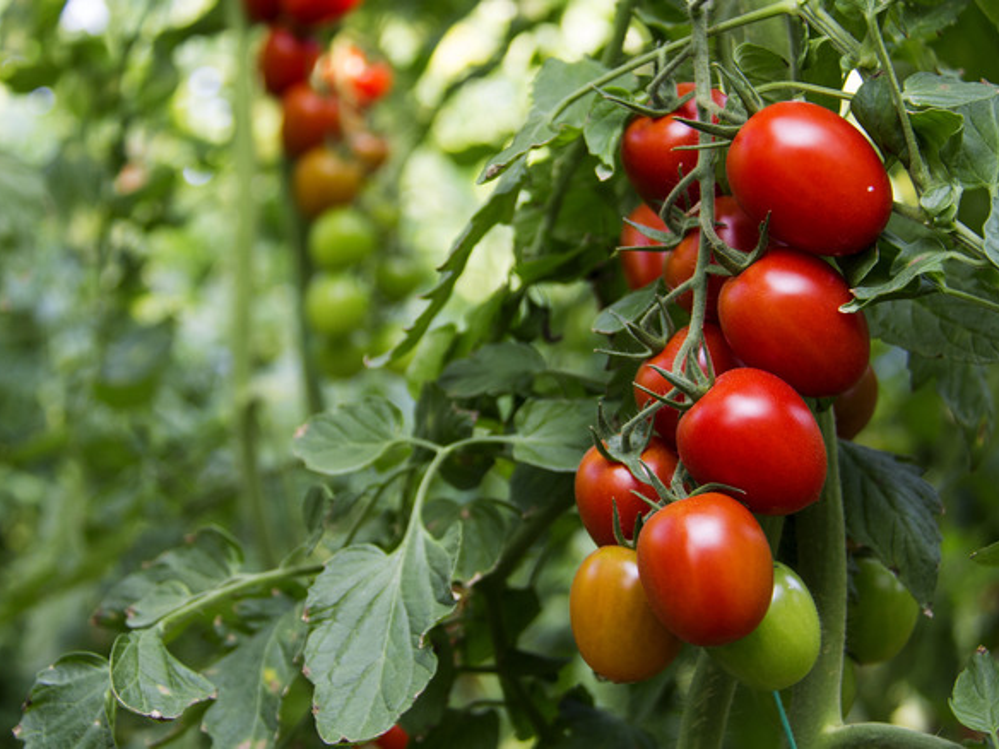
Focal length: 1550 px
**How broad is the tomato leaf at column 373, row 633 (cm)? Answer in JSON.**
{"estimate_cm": 4.5}

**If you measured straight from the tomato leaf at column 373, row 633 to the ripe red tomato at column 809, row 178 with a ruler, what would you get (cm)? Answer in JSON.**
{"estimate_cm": 19.9}

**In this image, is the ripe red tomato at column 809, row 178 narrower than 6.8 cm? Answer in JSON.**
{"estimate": true}

